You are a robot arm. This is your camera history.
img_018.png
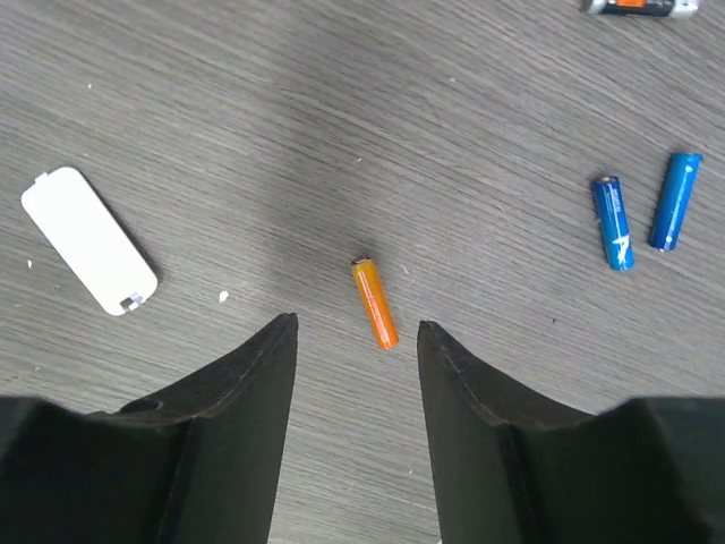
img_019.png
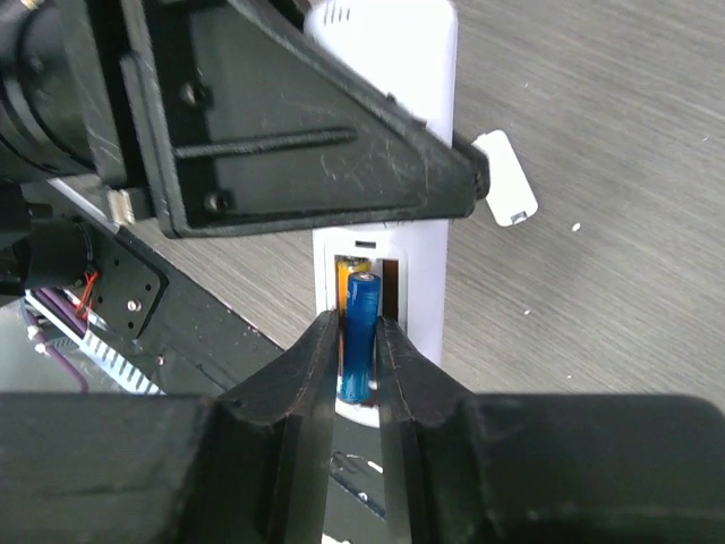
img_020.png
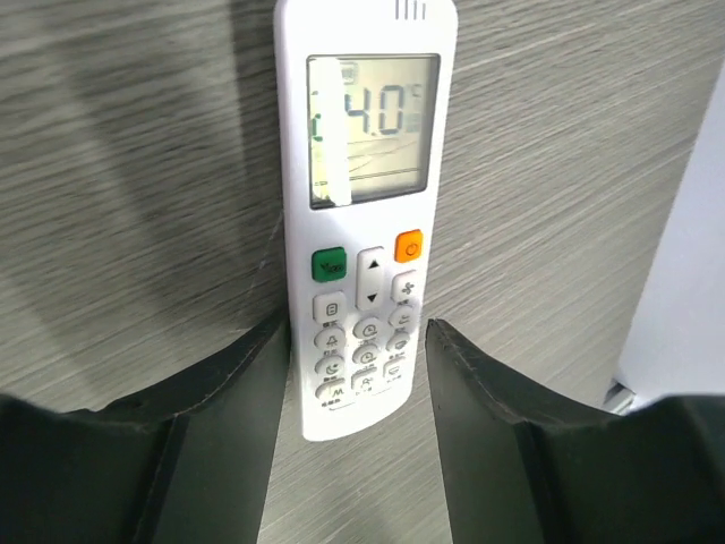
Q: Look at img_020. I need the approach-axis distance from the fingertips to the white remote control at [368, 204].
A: 0.010 m
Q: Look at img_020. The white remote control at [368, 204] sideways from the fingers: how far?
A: Right: 0.004 m
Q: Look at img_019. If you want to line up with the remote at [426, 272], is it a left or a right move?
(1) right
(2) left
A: 1
